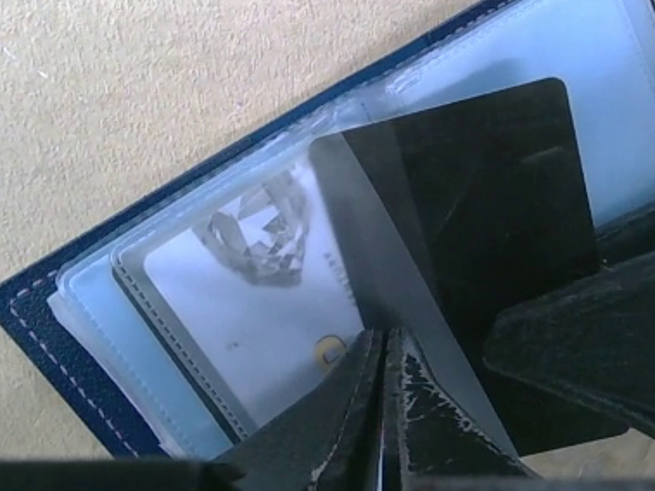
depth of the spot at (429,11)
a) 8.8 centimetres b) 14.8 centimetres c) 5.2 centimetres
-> b
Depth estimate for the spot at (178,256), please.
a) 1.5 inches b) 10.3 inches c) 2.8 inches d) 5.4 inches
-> d
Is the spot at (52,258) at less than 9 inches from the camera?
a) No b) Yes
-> b
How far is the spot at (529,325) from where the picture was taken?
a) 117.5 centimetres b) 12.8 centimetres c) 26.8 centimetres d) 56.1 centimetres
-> b
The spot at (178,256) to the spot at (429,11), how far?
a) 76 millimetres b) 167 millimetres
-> a
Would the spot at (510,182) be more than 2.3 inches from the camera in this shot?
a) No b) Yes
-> b
